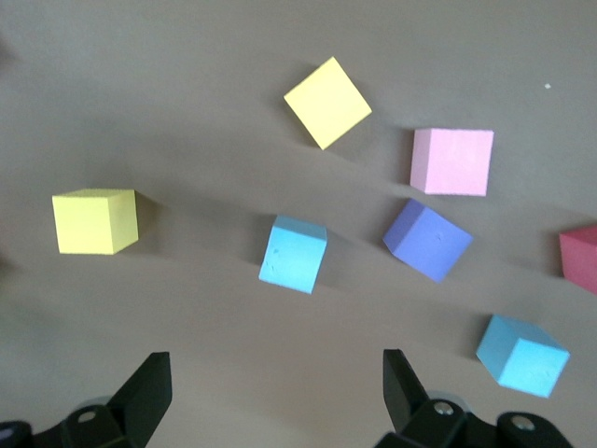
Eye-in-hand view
Input: i need the depth for the point at (319, 96)
Measure in millimetres.
Output: 341
Input: i need the depth for the point at (261, 36)
Measure in millimetres.
Output: 385
Input: i need the depth for the point at (428, 290)
Measure in millimetres.
Output: 443
Input: i need the depth for the point at (489, 363)
Measure in millimetres.
Output: 428
Input: i need the depth for the point at (450, 60)
Measure in millimetres.
Output: 382
Input: i need the depth for the point at (0, 248)
Measure in millimetres.
Output: 448
